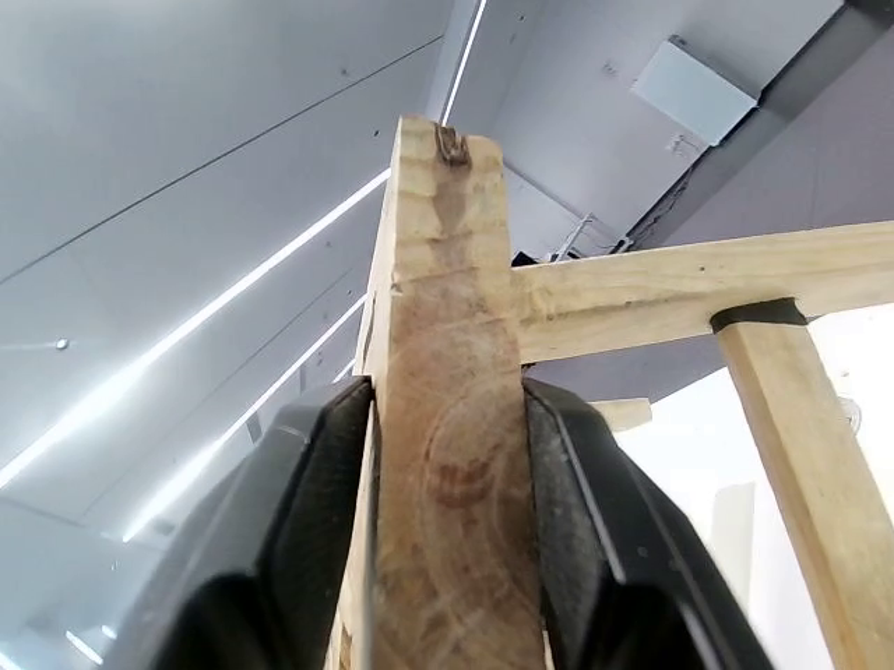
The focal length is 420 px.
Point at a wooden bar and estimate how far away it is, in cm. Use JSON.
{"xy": [457, 586], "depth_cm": 7.5}
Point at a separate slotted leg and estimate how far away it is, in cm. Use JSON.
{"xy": [817, 471], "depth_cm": 11.9}
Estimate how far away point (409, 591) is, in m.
0.07
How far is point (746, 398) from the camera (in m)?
0.13
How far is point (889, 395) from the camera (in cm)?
26.9
